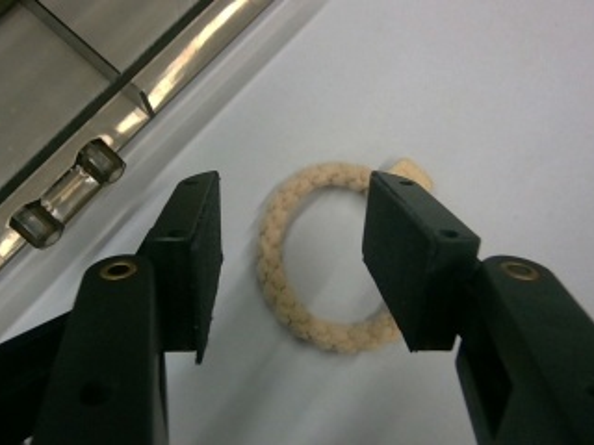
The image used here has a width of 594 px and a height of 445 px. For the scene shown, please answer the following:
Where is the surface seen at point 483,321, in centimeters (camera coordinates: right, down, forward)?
(3.2, 1.7, 7.2)

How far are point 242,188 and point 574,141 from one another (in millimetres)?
117

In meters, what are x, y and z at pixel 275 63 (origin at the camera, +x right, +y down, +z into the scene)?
(-0.008, -0.057, 0.145)

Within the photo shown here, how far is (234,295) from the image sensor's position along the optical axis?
12.7 cm

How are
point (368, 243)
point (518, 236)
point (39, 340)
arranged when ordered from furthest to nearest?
point (518, 236)
point (368, 243)
point (39, 340)

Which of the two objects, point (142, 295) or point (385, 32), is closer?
point (142, 295)

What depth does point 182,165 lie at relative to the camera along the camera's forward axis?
134mm

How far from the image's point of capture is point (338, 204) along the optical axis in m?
0.136

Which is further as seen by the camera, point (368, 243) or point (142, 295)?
point (368, 243)

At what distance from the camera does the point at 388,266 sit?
96mm

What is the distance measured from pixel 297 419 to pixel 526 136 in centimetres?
12.3

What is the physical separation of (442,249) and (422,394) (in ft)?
0.227

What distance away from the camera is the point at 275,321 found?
126 millimetres

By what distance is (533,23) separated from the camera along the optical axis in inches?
6.20

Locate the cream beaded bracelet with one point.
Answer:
(323, 258)

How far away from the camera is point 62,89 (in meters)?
0.133

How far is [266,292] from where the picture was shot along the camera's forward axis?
125 millimetres

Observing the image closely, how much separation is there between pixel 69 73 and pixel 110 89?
0.044 m
